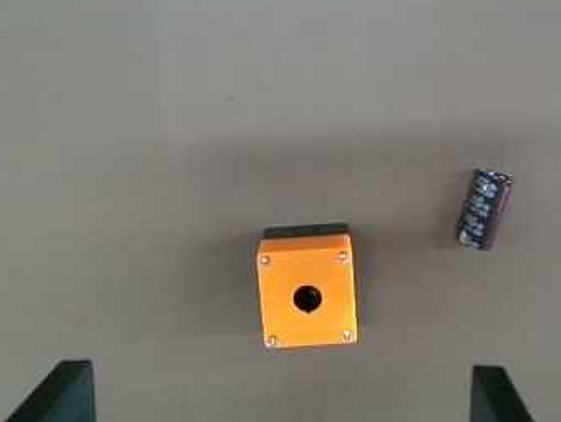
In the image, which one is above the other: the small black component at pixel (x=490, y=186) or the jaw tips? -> The small black component at pixel (x=490, y=186)
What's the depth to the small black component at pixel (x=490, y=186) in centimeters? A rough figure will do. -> 52 cm
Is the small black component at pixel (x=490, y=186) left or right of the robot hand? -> Right
